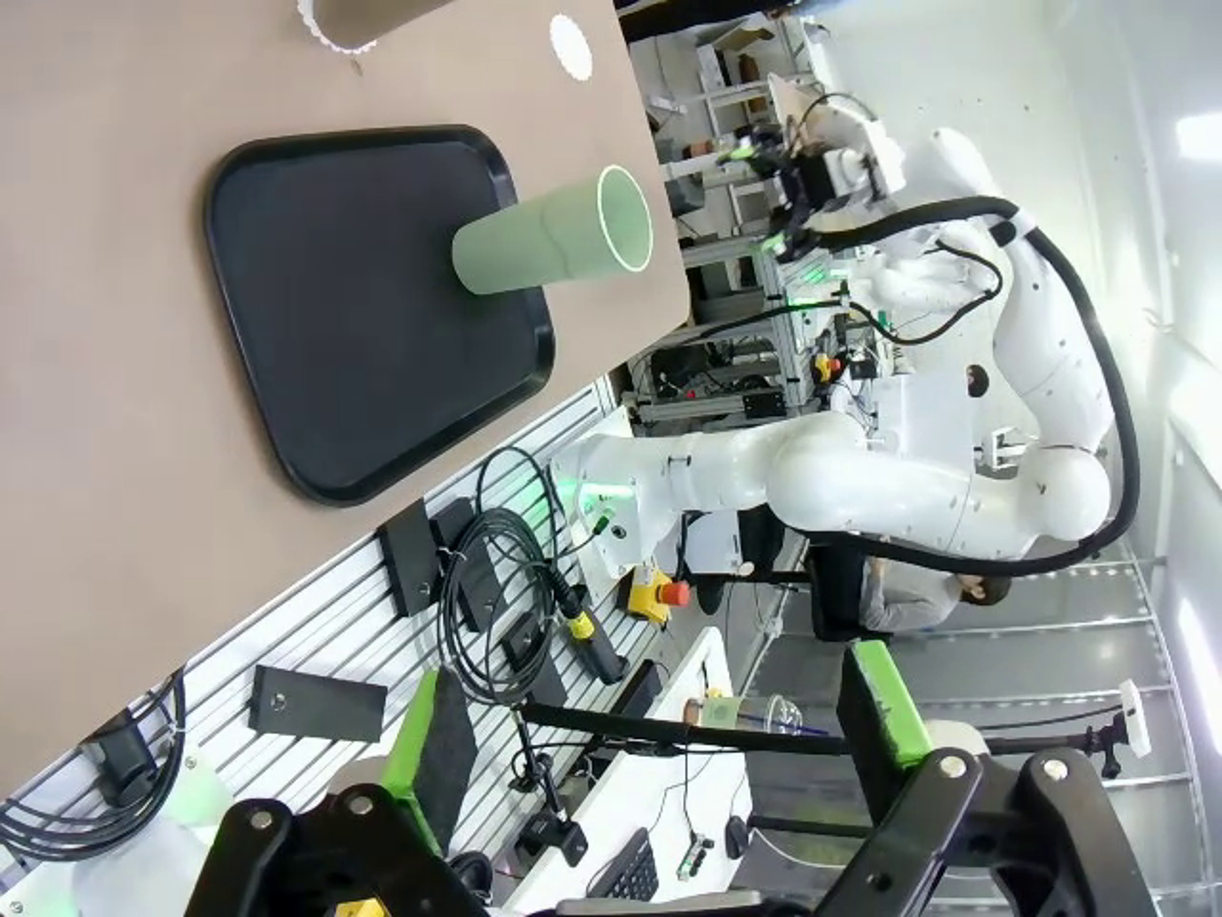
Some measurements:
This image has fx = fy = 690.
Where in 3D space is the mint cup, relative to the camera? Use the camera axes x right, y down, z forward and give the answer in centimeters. (-1.4, -17.6, 50.5)
